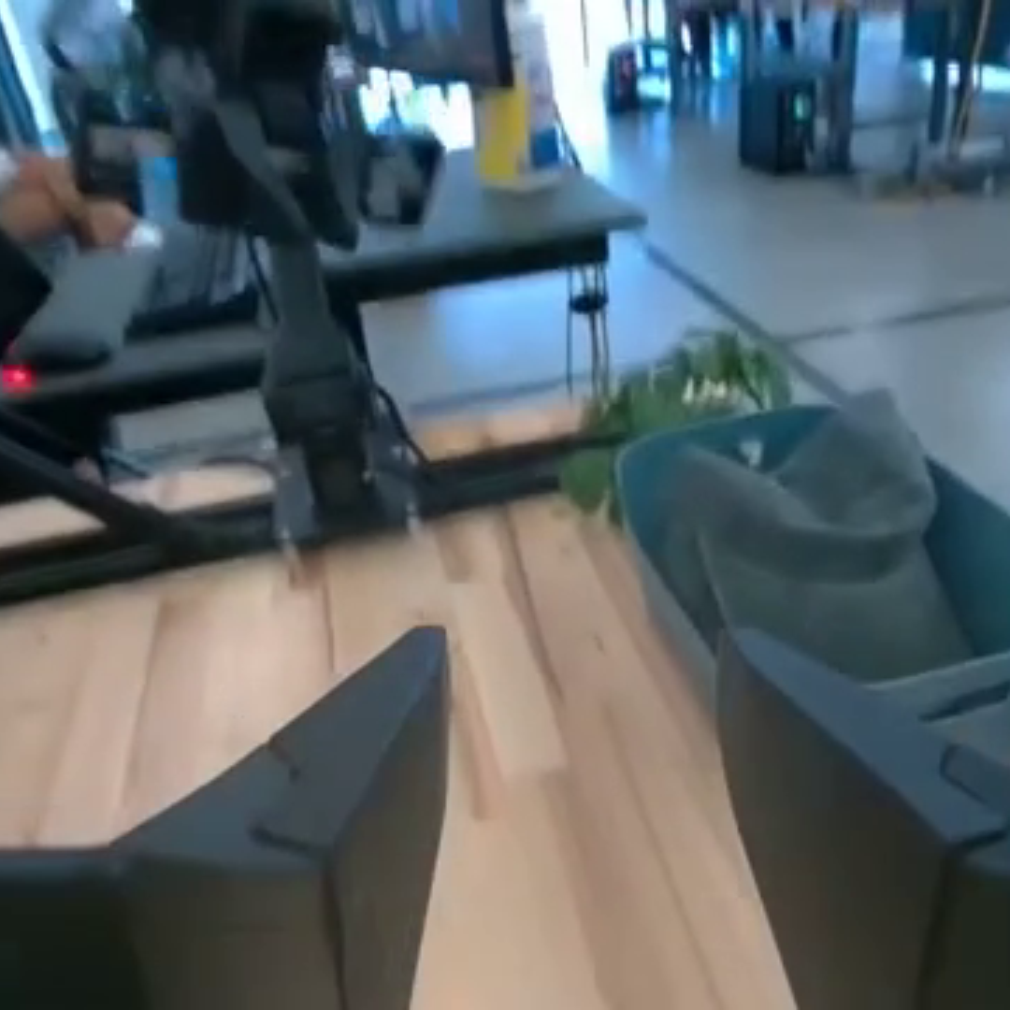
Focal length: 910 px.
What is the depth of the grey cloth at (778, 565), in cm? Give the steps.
Real size ≈ 14.9 cm
Endpoints: (677, 593), (926, 525)
Apparent size = √((926 − 677)² + (593 − 525)²) = 258 px
Depth = focal length × real size ÷ apparent size = 910 × 14.9 ÷ 258 = 52.6 cm
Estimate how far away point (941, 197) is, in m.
4.310
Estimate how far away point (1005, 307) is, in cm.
316.6
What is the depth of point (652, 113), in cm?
524.9
